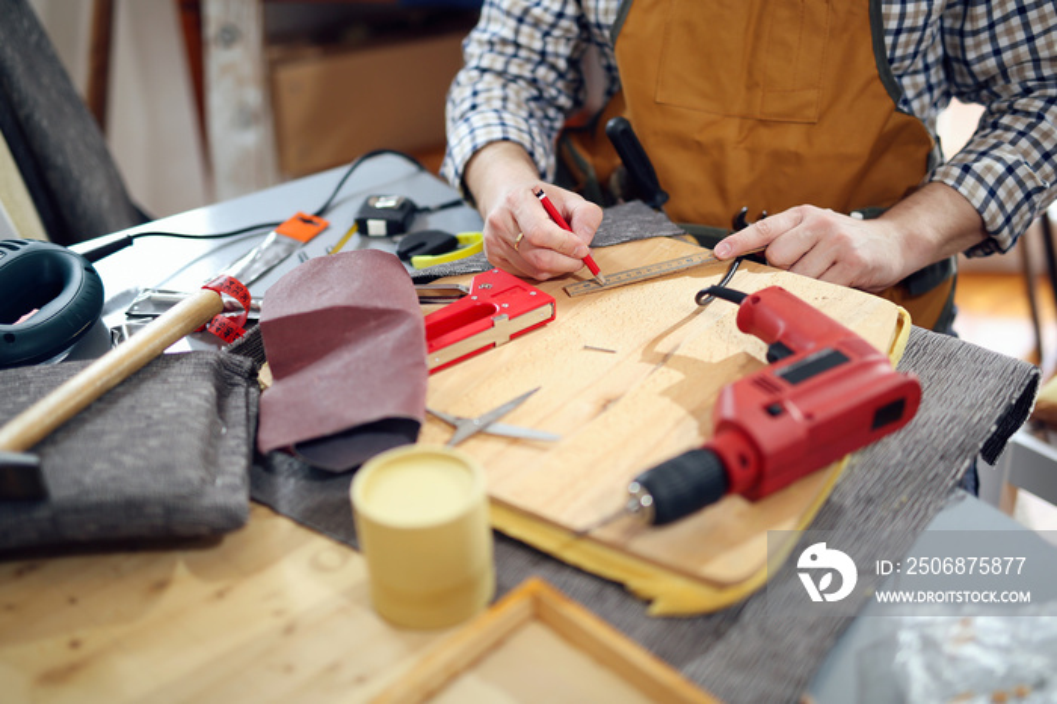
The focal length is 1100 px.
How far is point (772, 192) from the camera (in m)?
1.355
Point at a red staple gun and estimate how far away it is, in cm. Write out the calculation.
Position in the image: (485, 318)
Edge pixels: (426, 348), (542, 292)
Apparent span = sqrt((542 - 426)**2 + (348 - 292)**2) = 129 px
True span ~ 12.4 cm
Distance from the camera = focal length * true span / apparent span = 1100 * 12.4 / 129 = 105.7 cm
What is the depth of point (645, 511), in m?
0.833
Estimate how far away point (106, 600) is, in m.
0.853
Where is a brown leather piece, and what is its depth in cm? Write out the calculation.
Position in the image: (343, 360)
Edge pixels: (329, 469), (357, 251)
Apparent span = sqrt((357 - 329)**2 + (469 - 251)**2) = 220 px
True span ~ 19.5 cm
Distance from the camera = focal length * true span / apparent span = 1100 * 19.5 / 220 = 97.5 cm
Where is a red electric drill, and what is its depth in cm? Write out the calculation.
Position in the image: (782, 410)
Edge pixels: (640, 515), (867, 343)
Apparent span = sqrt((867 - 640)**2 + (515 - 343)**2) = 285 px
True span ~ 22.3 cm
Distance from the camera = focal length * true span / apparent span = 1100 * 22.3 / 285 = 86.1 cm
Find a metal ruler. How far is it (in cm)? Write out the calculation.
Position in the image: (640, 274)
Edge pixels: (565, 292), (714, 256)
Apparent span = sqrt((714 - 565)**2 + (292 - 256)**2) = 153 px
True span ~ 16.2 cm
Distance from the camera = focal length * true span / apparent span = 1100 * 16.2 / 153 = 116.5 cm
